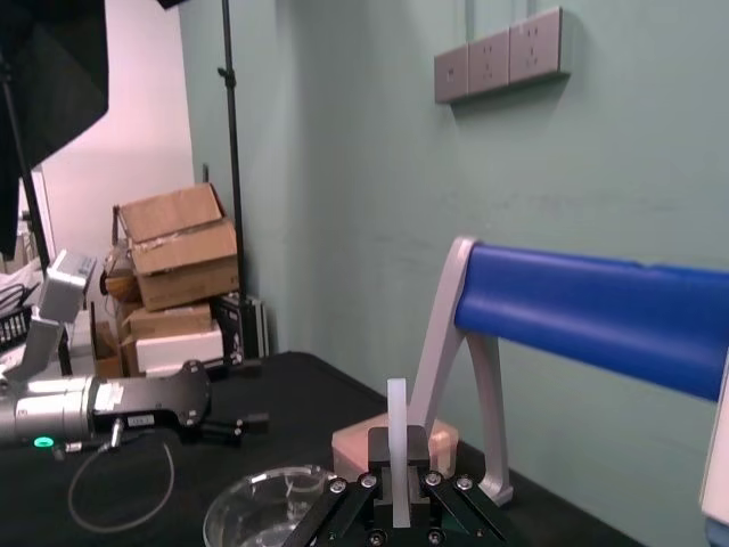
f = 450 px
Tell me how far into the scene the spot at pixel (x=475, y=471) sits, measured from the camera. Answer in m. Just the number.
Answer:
0.506
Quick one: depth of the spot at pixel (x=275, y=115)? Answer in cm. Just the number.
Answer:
151.9
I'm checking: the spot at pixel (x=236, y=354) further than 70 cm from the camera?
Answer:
Yes
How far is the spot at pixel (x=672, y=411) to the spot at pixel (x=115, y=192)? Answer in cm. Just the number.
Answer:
256.4
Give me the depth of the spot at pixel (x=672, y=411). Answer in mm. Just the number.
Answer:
614
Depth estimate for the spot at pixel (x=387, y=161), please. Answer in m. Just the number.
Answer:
1.052
